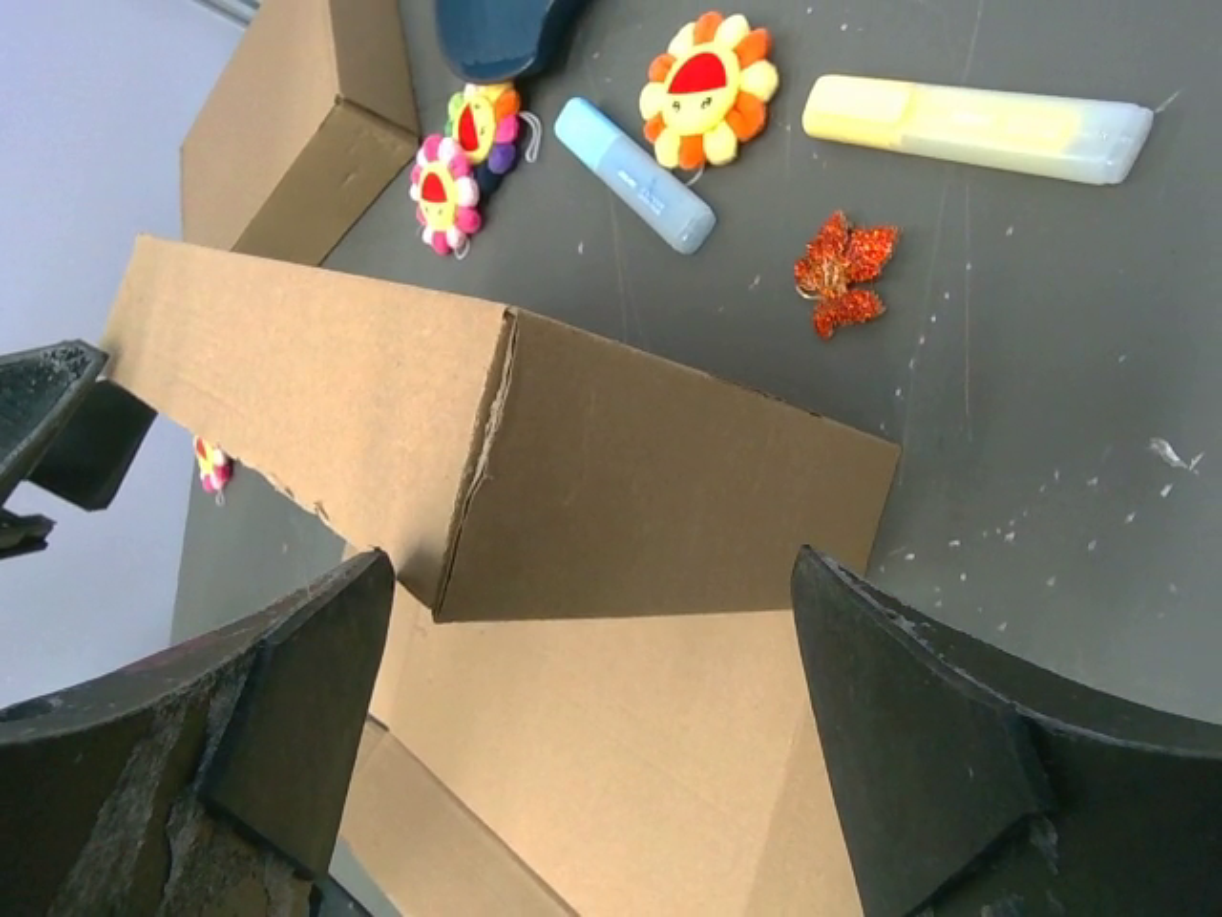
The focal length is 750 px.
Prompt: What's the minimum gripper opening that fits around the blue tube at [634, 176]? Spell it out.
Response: twenty-four millimetres

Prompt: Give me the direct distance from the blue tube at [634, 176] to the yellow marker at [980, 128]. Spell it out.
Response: one hundred fifty-three millimetres

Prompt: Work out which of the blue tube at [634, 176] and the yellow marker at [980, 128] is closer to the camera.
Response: the yellow marker

